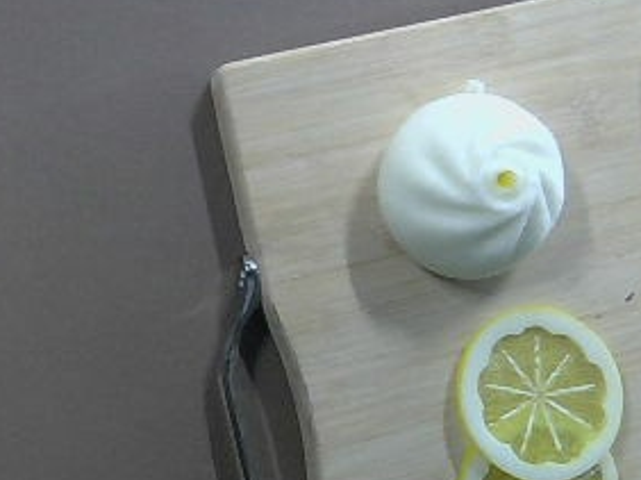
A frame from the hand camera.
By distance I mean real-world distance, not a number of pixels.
The straight-line distance between the spot at x=257, y=458 and the spot at x=596, y=32 is 7 inches.
The spot at x=310, y=319 sits 14 inches from the camera.
From the viewpoint of this photo, the spot at x=232, y=435 is 14 inches away.
From the look of it, the spot at x=569, y=330 is 15 inches from the camera.
The distance between the lens and the spot at x=257, y=458 is 14 inches.
